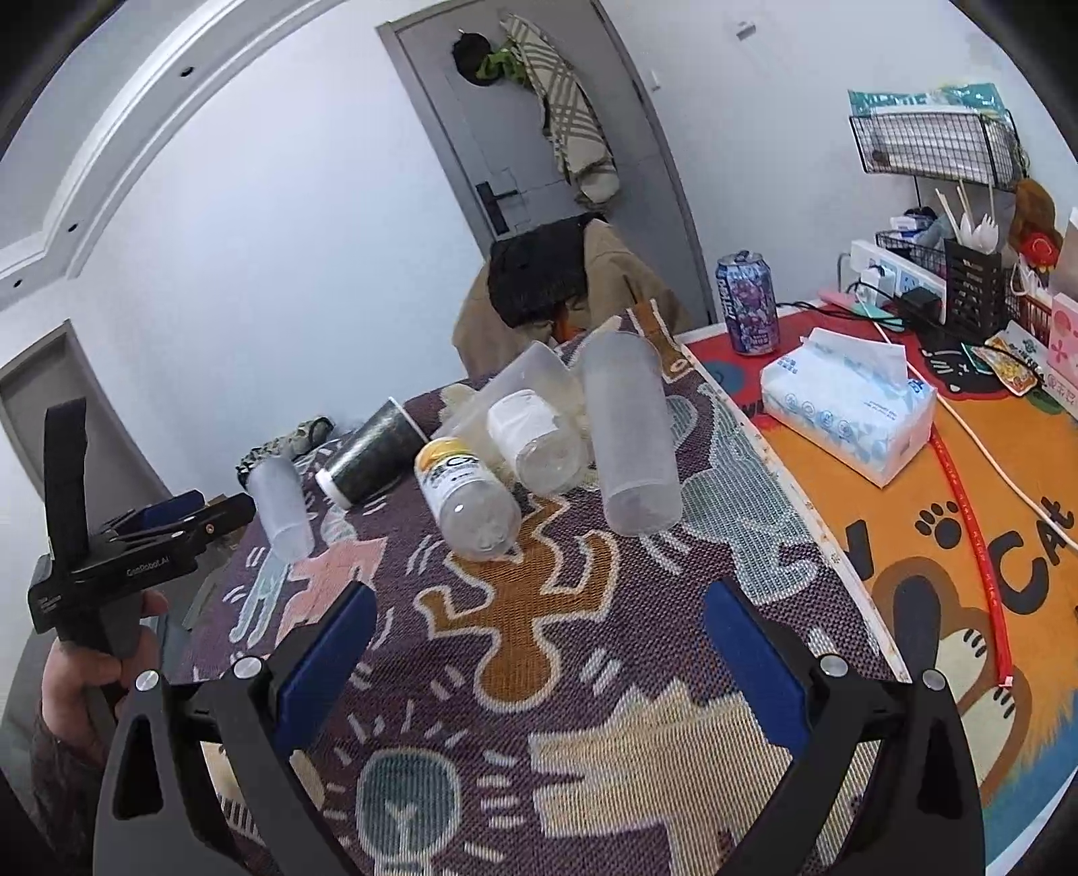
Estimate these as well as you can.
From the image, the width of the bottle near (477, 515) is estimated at 5.8 cm.
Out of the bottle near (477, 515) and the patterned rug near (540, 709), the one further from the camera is the bottle.
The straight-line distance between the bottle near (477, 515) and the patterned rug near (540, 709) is 15.0 cm.
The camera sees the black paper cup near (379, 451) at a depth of 45.9 cm.
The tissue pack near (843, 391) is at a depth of 24.6 cm.
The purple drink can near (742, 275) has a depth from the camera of 37.2 cm.
